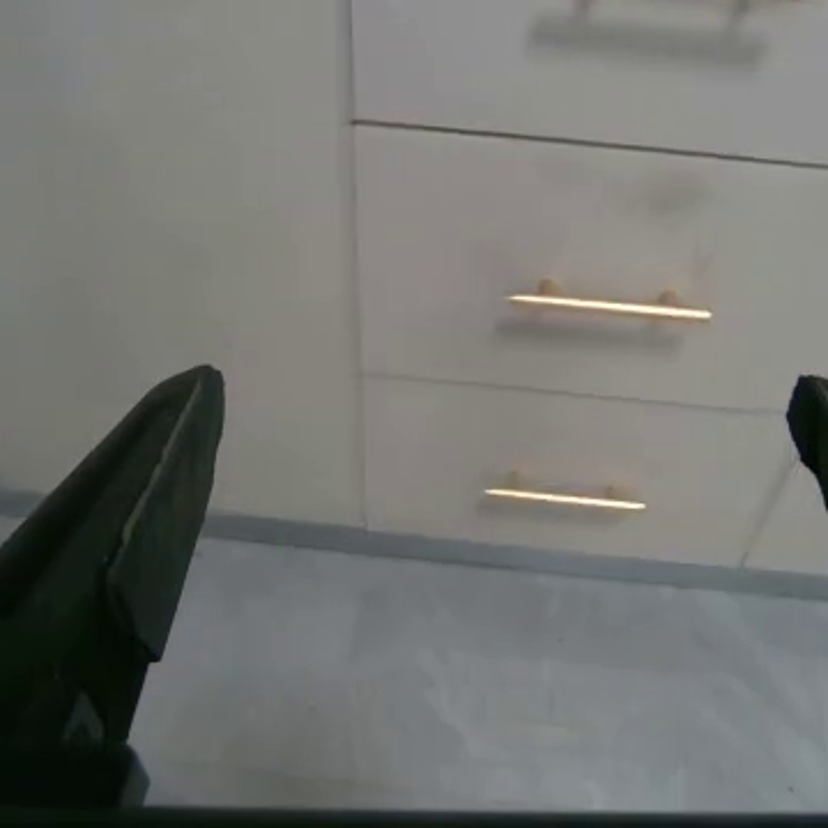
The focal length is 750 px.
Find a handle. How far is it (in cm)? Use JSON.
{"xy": [668, 309], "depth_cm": 59.3}
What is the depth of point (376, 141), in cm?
51.9
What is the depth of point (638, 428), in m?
0.69
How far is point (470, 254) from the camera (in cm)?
57.7
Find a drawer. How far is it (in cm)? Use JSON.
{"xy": [681, 461], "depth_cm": 71.5}
